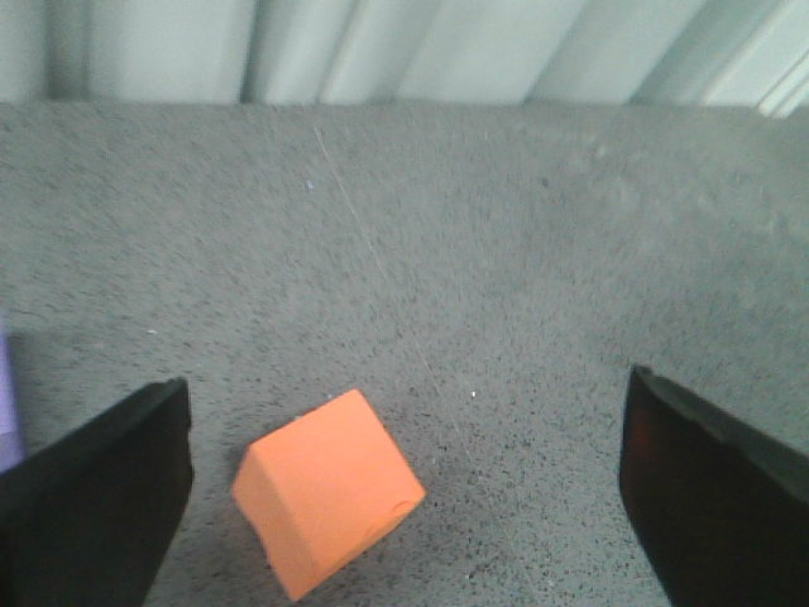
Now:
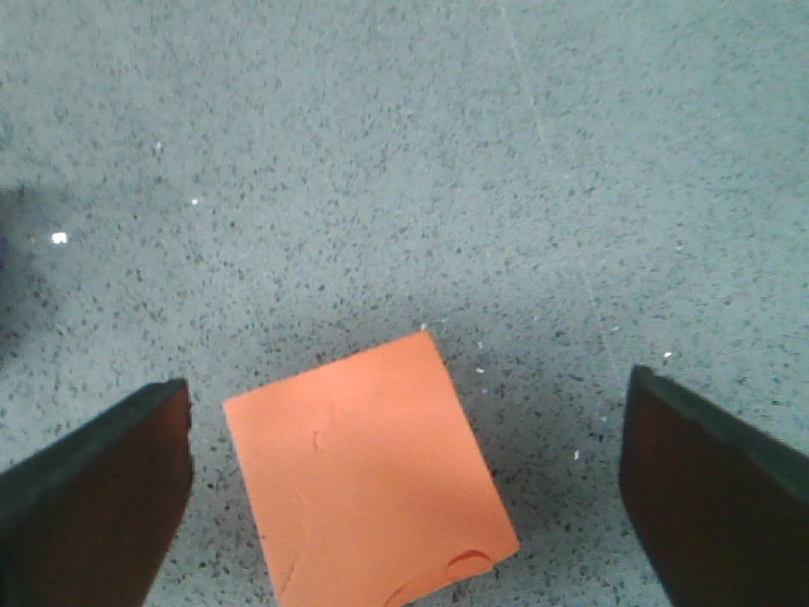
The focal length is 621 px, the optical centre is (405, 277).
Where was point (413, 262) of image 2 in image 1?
[316, 355]
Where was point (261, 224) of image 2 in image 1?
[207, 341]
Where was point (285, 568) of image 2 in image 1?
[309, 525]
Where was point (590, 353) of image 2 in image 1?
[431, 399]
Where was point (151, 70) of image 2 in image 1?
[101, 238]
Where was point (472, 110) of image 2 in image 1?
[335, 254]
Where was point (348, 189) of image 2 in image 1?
[263, 311]
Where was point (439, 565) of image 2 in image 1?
[387, 510]
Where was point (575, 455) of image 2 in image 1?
[433, 461]
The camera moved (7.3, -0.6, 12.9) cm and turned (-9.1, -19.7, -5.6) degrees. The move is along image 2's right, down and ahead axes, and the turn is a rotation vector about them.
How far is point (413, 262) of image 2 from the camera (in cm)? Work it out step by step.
In image 1: (316, 355)
Lens distortion: small
Corrected for the turn = (316, 355) rotated by (9.1, 19.7, 5.6) degrees = (529, 257)
Shift in x = 529 - 413 = 116 px
Pixels from centre = 529 - 405 = 124 px
Depth = (focal length * move right - pixels from centre * move ahead) / shift = (621 * 7.3 - 124 * 12.9) / 116 = (4533.3 - 1599.6) / 116 = 2933.7 / 116 = 25.3 cm
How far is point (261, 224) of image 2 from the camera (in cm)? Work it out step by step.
In image 1: (207, 341)
Lens distortion: small
Corrected for the turn = (207, 341) rotated by (9.1, 19.7, 5.6) degrees = (427, 232)
Shift in x = 427 - 261 = 166 px
Pixels from centre = 427 - 405 = 22 px
Depth = (focal length * move right - pixels from centre * move ahead) / shift = (621 * 7.3 - 22 * 12.9) / 166 = (4533.3 - 283.8) / 166 = 4249.5 / 166 = 25.6 cm
